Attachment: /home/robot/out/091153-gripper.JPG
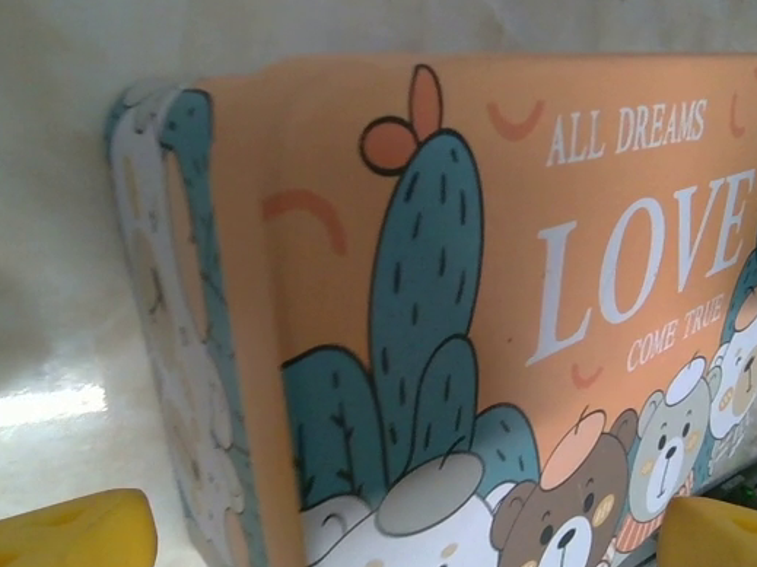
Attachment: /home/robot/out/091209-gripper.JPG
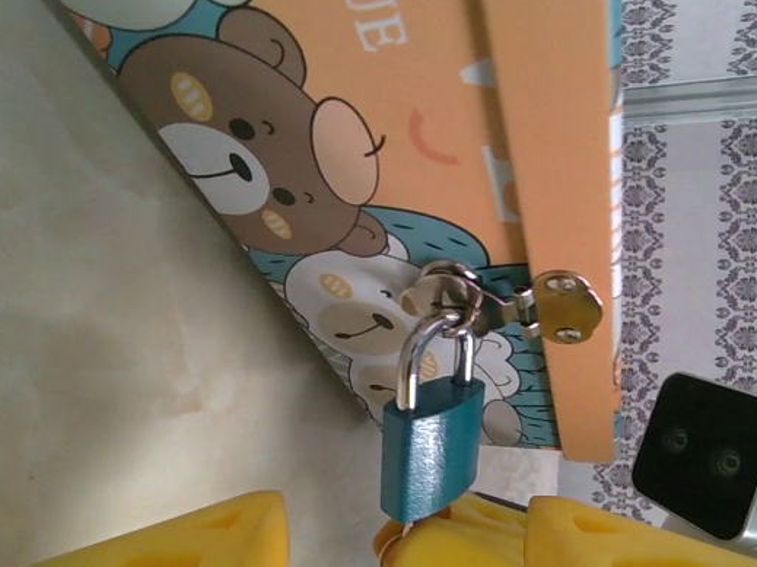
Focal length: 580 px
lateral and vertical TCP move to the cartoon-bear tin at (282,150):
2.1 cm to the left, then 5.4 cm up
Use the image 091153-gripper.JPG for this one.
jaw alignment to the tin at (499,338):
1.5 cm to the right, then 2.8 cm up
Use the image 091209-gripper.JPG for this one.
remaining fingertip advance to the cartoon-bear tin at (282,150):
3.0 cm
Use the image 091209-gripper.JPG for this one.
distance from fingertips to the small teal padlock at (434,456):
2.2 cm
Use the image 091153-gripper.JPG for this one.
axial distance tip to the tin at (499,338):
1.1 cm
